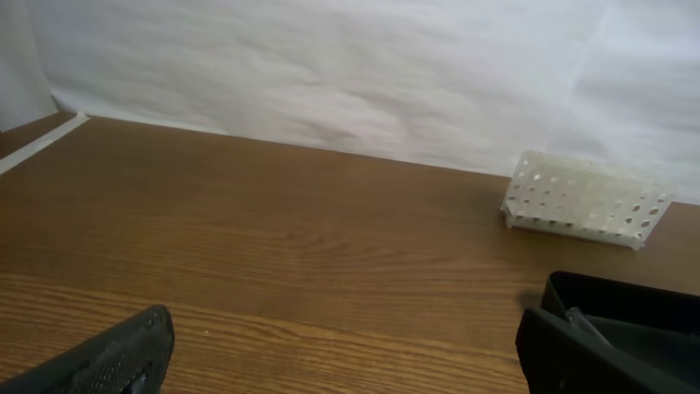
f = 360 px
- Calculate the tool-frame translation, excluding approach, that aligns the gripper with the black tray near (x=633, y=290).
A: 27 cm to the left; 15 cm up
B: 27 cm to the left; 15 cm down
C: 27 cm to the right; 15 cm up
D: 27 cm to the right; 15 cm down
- D
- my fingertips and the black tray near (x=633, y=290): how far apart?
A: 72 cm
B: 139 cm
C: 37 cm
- C
